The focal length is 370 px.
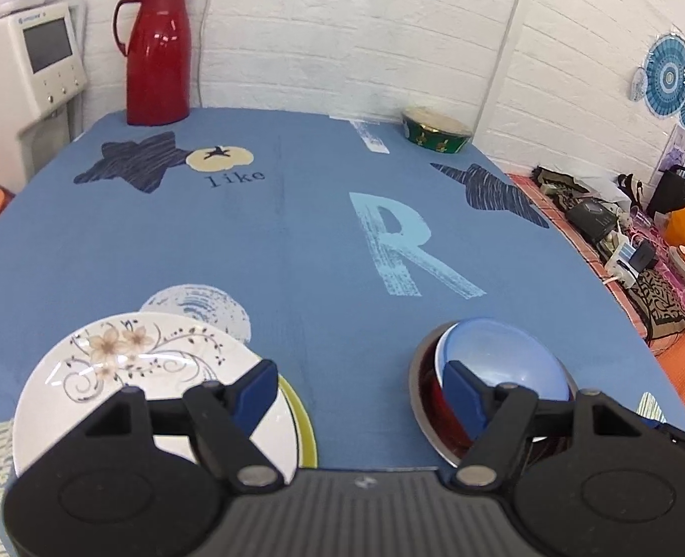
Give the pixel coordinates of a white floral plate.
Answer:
(147,384)

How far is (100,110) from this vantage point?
666 mm

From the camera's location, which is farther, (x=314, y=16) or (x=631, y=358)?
(x=314, y=16)

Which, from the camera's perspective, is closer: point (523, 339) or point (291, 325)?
point (523, 339)

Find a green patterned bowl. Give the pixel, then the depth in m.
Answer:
(434, 131), 0.691 m

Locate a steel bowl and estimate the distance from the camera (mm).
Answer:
[415,384], 237 mm

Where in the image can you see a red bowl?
(440, 409)

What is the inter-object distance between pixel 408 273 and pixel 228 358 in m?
0.223

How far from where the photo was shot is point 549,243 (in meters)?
0.517

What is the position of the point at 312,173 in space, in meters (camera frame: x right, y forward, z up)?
(-0.046, 0.538, 0.154)

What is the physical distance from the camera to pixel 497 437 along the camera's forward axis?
71mm

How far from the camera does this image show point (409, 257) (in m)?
0.418

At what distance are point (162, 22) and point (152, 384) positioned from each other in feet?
2.125

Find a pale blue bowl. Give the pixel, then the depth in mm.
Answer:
(502,353), 275 mm

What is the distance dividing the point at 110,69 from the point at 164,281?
0.644 meters

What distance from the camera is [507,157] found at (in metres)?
0.925

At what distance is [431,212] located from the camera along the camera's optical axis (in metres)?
0.514

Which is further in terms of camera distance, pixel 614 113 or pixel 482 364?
pixel 614 113

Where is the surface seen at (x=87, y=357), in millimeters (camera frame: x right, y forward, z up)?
(-177, 211, -54)

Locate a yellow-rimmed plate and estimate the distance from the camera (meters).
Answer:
(306, 432), 0.223 meters

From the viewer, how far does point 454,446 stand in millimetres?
216

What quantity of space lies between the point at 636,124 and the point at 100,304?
4.653 ft

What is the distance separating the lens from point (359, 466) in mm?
229
